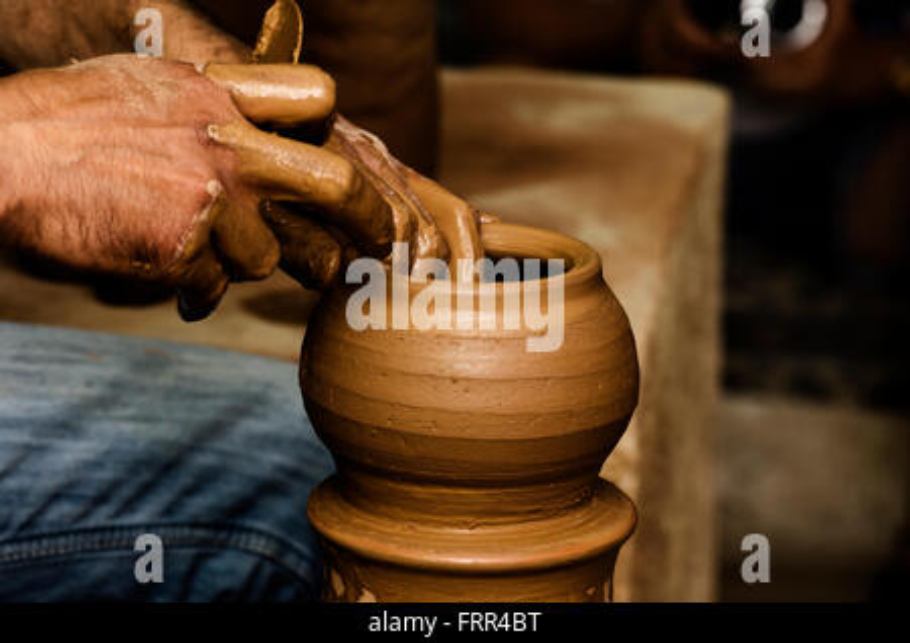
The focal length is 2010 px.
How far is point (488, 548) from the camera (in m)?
0.807
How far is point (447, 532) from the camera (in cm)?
81.2
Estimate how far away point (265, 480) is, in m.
0.975
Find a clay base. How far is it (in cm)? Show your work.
Pixel: (472, 550)
Edges: (326, 555), (617, 550)
Size in the image = √((617 − 326)² + (555 − 550)²) = 291 px
Physical size ≈ 11.8 cm
Depth = focal length × physical size / size in the image = 2010 × 11.8 / 291 = 81.5 cm
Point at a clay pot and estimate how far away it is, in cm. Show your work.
Pixel: (474, 445)
Edges: (344, 599), (607, 288)
Size in the image = √((607 − 344)² + (599 − 288)²) = 407 px
Physical size ≈ 16.4 cm
Depth = focal length × physical size / size in the image = 2010 × 16.4 / 407 = 81.0 cm
